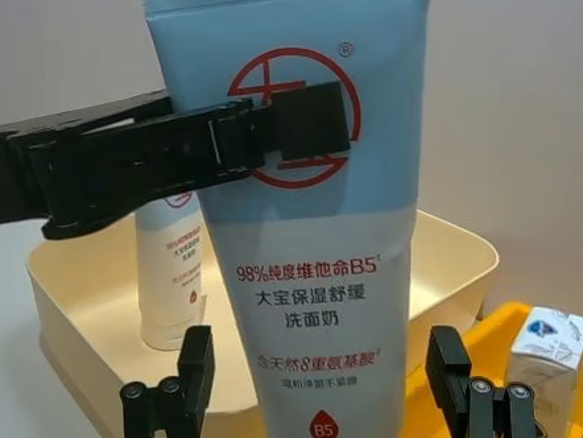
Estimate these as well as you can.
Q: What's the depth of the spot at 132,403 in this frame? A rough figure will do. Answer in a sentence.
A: From the lens, the spot at 132,403 is about 6 inches away.
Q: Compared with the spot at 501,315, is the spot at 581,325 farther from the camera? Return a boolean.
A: False
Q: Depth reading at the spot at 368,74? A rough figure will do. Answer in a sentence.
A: The range from the camera to the spot at 368,74 is 5 inches.
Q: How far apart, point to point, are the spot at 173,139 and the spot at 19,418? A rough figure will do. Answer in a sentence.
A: A straight line from the spot at 173,139 to the spot at 19,418 would be 12 inches long.
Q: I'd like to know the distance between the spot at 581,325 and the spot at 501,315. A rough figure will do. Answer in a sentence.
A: The straight-line distance between the spot at 581,325 and the spot at 501,315 is 3 inches.
